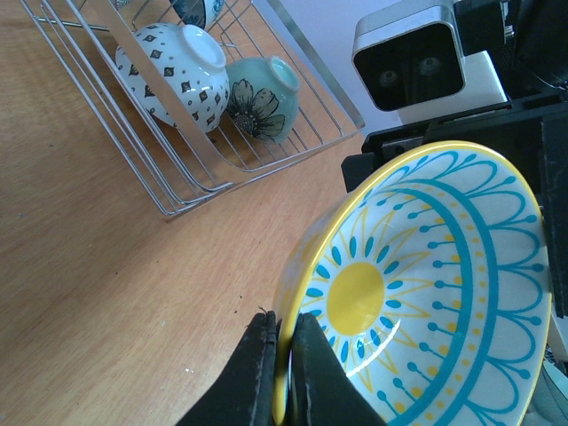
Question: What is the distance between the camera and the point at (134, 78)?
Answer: Around 29.7 cm.

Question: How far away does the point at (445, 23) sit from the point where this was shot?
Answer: Around 13.6 cm.

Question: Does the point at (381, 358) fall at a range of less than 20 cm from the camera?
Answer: Yes.

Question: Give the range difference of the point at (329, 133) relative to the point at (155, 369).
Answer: Around 41.9 cm.

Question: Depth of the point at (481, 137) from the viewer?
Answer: Around 15.2 cm.

